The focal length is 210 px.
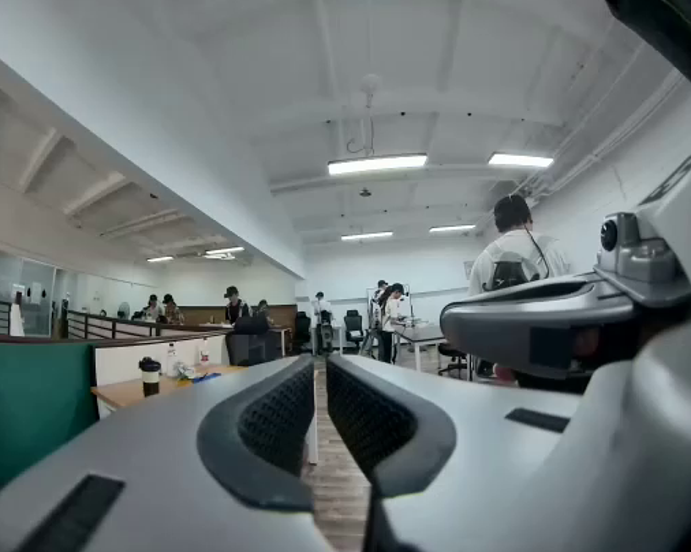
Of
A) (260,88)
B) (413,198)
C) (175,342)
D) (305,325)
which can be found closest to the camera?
(175,342)

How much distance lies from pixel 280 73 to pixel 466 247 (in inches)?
242.93

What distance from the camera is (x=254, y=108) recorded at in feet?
6.191

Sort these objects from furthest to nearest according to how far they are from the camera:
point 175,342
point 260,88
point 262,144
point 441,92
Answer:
point 262,144 > point 441,92 > point 260,88 > point 175,342

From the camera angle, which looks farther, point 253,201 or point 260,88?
point 253,201

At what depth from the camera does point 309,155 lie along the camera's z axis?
2862 millimetres

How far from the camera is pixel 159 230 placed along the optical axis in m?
3.980

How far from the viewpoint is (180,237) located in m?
4.548

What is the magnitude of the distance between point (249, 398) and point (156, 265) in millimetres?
7380

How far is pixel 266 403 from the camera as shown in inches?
2.84

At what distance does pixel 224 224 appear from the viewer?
201.1 cm

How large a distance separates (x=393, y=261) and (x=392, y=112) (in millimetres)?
3983

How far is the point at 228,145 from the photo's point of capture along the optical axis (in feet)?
6.504

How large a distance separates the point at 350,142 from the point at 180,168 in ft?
7.732

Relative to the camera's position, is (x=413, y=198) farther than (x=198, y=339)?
Yes

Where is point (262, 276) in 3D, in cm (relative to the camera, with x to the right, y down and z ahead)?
(-231.0, 4.6, 546.3)

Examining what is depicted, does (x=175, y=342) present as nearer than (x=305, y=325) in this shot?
Yes

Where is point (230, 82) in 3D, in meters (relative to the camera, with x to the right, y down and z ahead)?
(-1.219, -2.152, 1.471)

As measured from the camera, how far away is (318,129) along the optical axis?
94.56 inches

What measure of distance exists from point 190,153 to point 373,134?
2.439m

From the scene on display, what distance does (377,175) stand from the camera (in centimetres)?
330.0

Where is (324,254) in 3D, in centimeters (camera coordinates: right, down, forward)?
(-60.1, -60.6, 583.8)

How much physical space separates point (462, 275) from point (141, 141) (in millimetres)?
6820
